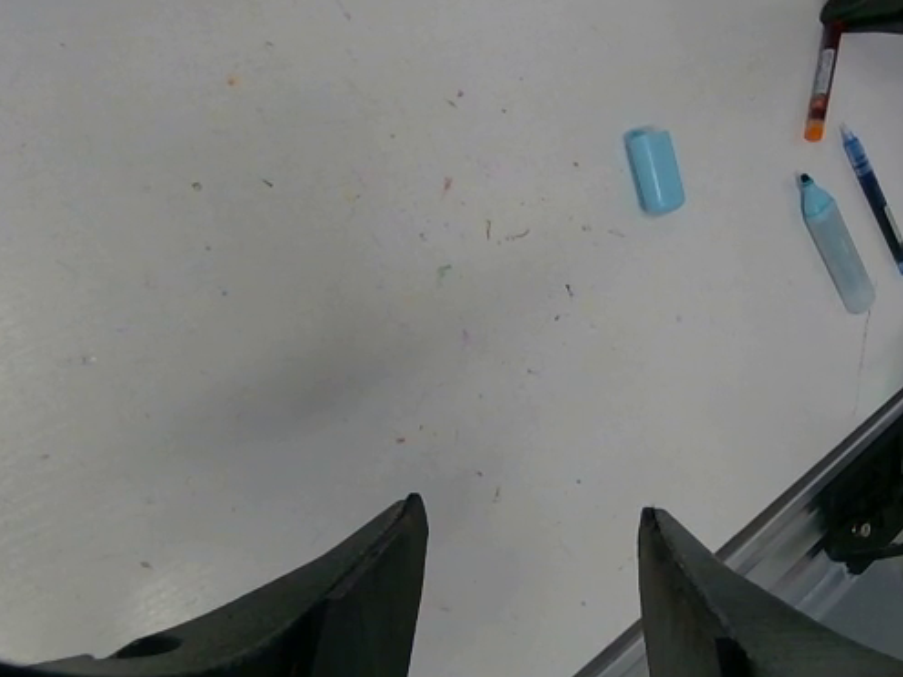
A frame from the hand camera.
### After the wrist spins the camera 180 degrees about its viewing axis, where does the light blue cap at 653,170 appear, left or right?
Left

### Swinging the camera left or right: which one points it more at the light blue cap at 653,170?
Right

